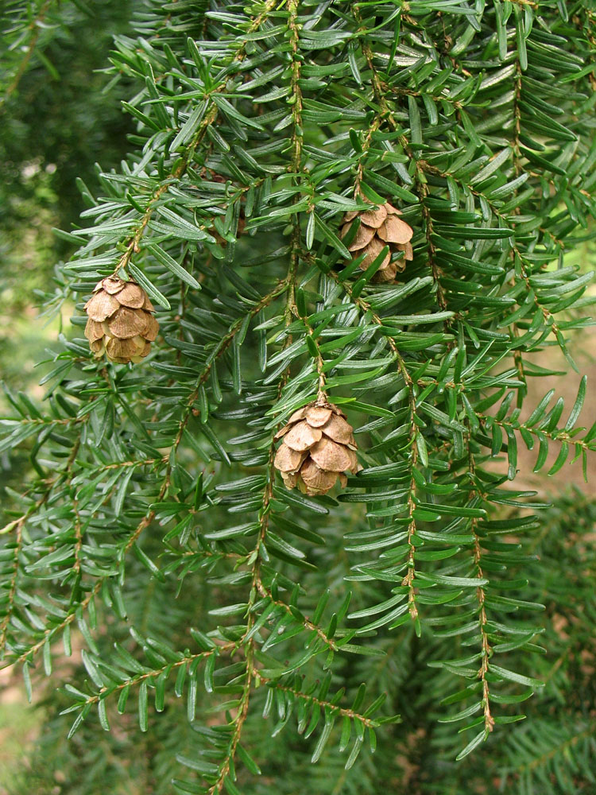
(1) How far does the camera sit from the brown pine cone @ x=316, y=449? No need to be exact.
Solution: Looks like 21 cm.
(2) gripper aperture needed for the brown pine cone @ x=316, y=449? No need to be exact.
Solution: 2 cm or so.
